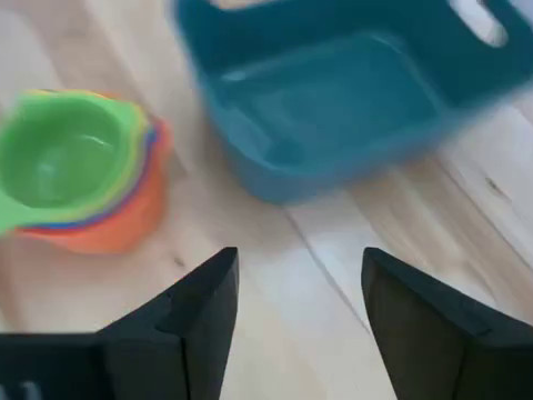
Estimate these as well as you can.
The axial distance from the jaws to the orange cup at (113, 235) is 2.6 in.
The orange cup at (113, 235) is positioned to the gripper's left.
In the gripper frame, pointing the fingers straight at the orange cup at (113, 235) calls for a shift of 3.4 in left and 0.9 in down.
